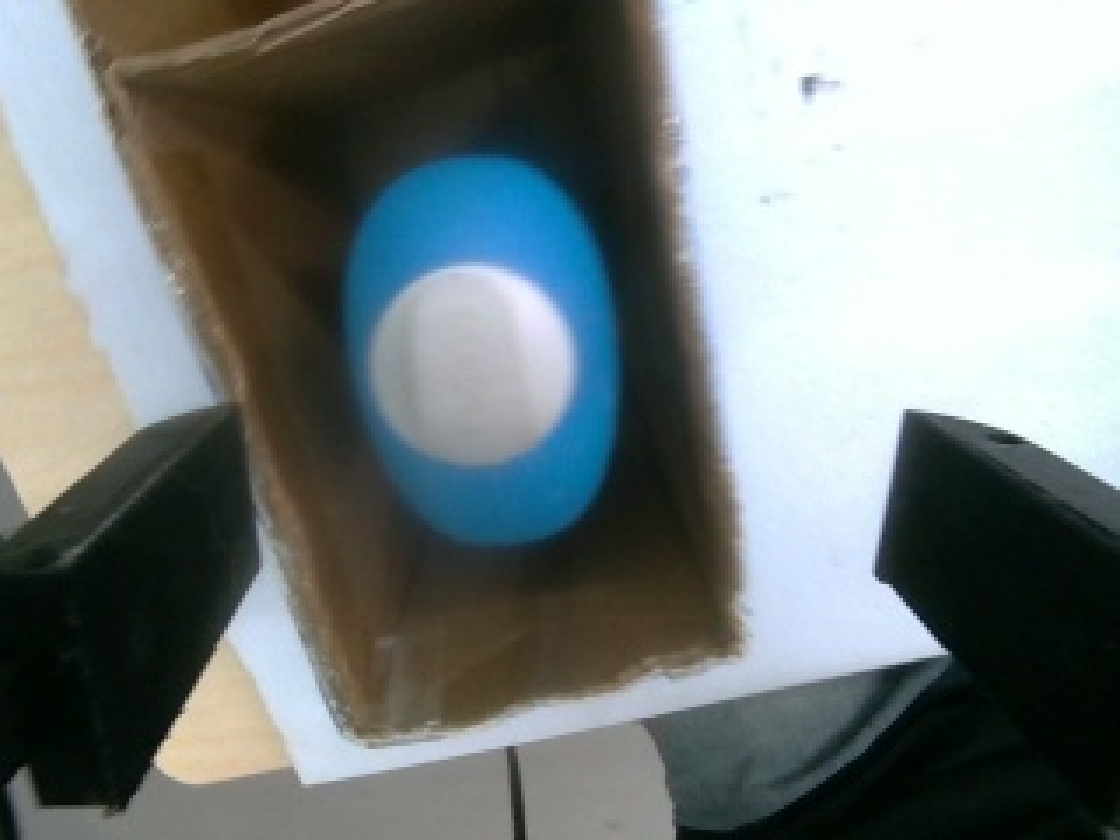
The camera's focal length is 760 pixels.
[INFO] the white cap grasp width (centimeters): 3.4
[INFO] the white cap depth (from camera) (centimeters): 12.2
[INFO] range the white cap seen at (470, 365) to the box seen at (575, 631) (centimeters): 9.7
